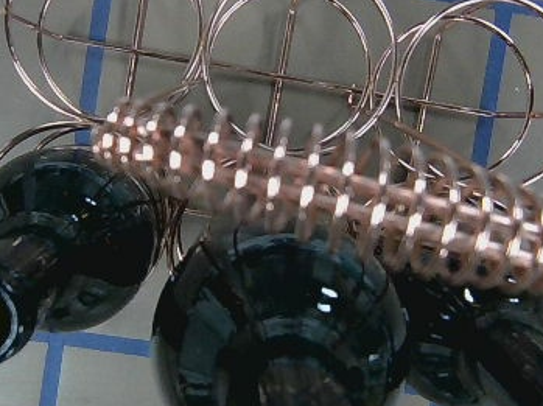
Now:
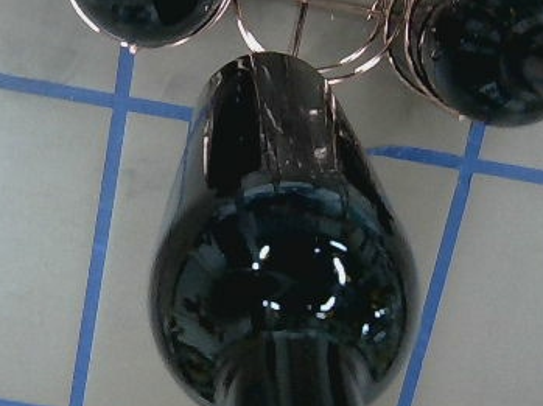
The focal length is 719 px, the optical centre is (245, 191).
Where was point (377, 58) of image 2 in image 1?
hidden
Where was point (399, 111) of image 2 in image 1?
hidden
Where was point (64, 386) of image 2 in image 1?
out of view
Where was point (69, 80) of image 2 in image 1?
hidden
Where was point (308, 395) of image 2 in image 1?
moved
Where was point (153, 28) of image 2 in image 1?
[67, 322]
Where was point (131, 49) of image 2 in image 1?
hidden
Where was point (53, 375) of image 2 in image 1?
out of view
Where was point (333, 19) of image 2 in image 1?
hidden
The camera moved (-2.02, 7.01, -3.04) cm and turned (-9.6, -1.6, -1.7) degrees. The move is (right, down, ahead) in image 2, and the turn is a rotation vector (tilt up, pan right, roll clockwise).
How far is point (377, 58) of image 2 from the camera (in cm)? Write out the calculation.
Same point in image 1: hidden, so can't triangulate
Depth by eye ≈ 46.2 cm
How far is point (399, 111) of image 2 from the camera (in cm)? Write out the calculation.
Same point in image 1: hidden, so can't triangulate
Depth by eye ≈ 47.7 cm
